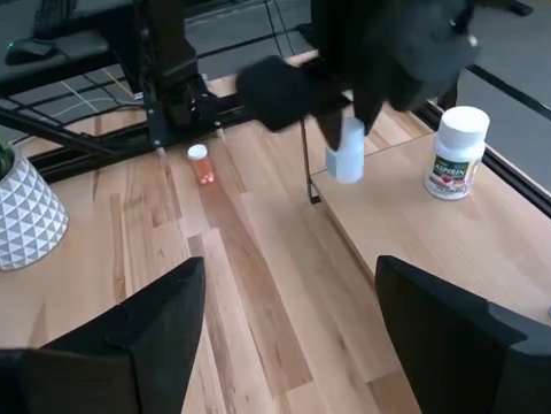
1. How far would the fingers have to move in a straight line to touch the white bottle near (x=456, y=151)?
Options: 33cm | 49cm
33cm
